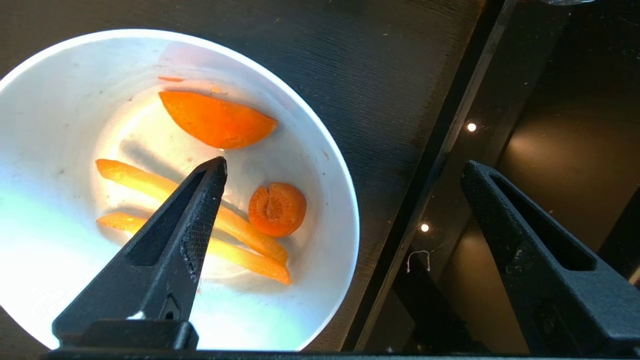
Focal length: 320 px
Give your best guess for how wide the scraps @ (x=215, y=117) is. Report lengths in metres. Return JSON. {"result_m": 0.020}
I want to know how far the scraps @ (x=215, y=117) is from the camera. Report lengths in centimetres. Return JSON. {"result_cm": 12.9}
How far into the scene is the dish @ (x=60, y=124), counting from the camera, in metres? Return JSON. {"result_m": 0.112}
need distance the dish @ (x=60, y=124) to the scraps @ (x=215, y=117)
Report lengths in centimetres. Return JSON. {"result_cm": 5.3}
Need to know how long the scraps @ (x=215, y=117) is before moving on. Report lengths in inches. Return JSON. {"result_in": 1.6}
